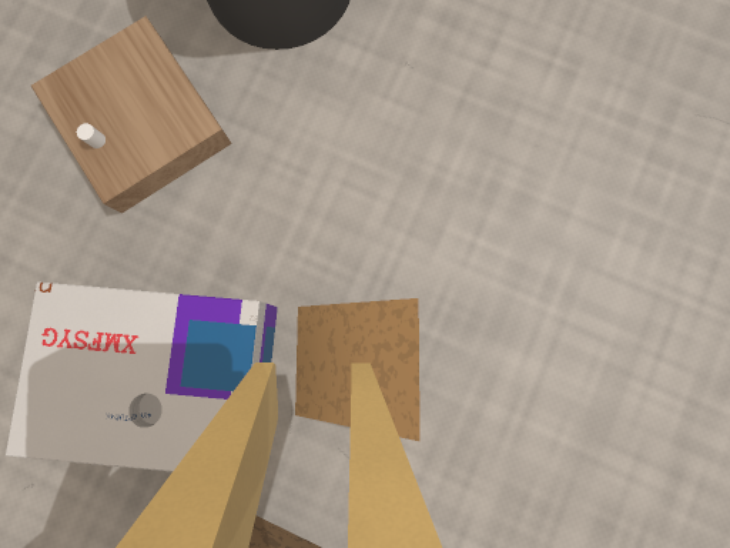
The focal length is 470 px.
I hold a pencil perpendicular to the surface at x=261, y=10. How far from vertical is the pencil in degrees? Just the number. 90
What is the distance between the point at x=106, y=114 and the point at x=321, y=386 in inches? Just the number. 5.5
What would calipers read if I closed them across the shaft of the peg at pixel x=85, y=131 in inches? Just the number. 0.3
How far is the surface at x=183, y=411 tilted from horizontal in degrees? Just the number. 0
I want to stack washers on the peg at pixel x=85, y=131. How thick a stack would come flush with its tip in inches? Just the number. 0.3
